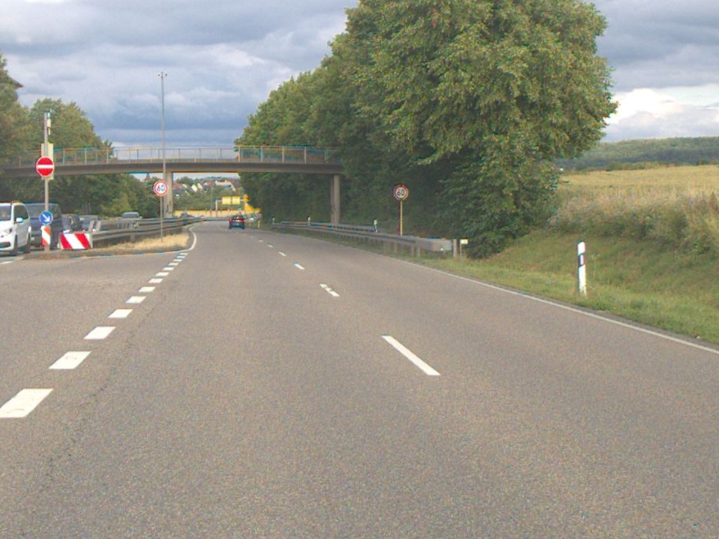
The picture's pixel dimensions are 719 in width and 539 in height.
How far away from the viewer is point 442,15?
4681 cm

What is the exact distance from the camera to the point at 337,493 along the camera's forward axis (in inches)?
287

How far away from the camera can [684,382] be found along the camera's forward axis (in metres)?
12.5

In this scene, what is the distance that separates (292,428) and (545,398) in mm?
2794

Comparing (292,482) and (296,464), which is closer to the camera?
(292,482)

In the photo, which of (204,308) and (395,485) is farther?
(204,308)

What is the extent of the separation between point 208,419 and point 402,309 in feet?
39.1

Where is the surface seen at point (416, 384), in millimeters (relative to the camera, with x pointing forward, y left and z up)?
(11949, -508, -982)

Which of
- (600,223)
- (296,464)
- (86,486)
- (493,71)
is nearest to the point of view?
(86,486)

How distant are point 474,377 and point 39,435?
4.96 meters

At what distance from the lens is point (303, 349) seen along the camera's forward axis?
49.2ft

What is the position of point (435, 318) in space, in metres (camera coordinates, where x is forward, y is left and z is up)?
(19.66, -1.11, -0.68)

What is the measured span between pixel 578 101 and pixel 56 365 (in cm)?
3646

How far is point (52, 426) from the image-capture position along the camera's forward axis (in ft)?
30.7

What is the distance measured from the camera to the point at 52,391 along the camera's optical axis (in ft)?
36.6

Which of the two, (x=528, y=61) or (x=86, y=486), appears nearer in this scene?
(x=86, y=486)

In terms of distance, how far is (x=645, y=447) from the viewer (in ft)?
29.4

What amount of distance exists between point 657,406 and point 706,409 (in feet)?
1.25

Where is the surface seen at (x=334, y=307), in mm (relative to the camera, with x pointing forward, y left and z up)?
(21398, 419, -594)

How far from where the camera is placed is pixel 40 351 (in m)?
14.3

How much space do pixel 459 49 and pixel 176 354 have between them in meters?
33.3

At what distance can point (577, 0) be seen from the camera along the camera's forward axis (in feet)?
170

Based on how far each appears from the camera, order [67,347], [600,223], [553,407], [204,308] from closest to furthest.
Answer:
[553,407] < [67,347] < [204,308] < [600,223]
